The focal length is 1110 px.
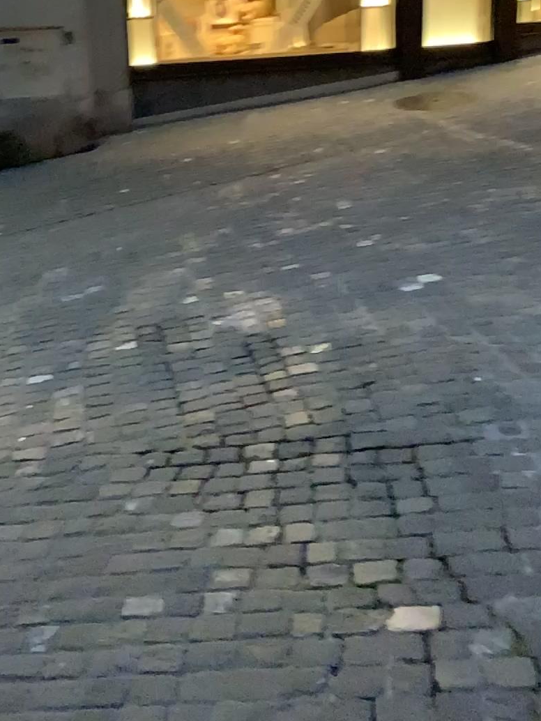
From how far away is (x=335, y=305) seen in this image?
4.51 meters

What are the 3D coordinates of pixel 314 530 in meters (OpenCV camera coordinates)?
(0.11, 0.42, 2.83)

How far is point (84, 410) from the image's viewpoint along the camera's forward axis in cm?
379

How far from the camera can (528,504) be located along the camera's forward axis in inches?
111

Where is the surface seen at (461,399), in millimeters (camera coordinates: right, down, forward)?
(595, 122, 3483)

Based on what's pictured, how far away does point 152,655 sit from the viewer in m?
2.37

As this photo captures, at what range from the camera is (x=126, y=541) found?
9.45 feet

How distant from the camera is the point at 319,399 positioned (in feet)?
11.9

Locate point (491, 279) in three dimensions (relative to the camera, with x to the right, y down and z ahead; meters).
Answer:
(0.91, -0.33, 4.53)

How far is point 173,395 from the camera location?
3.83 metres

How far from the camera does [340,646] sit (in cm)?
233

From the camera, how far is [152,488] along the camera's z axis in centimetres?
316
